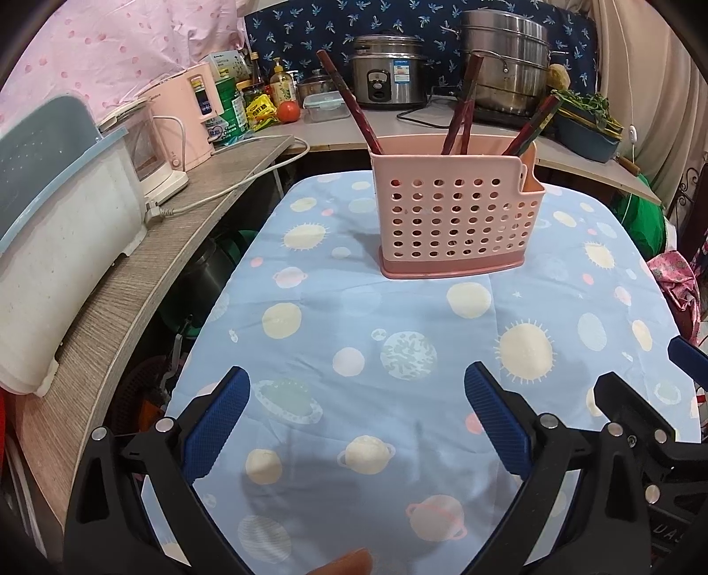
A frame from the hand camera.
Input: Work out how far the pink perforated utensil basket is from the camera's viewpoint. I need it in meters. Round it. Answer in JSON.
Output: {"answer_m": 0.25}
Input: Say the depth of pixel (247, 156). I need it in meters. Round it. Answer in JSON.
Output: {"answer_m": 0.49}
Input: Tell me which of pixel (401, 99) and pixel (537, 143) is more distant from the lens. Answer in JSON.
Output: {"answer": "pixel (401, 99)"}
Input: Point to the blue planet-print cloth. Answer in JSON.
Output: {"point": [398, 318]}
